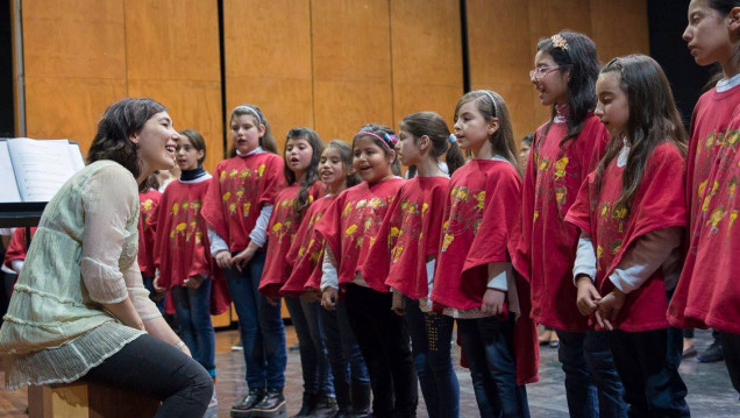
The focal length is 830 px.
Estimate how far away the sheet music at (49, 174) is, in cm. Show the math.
Edges: (11, 167), (84, 167)
True size ≈ 33.0 cm
Size in pixels = 84 - 11 = 73 px
Distance from the camera = focal length * true size / size in pixels = 830 * 33.0 / 73 = 375.2 cm
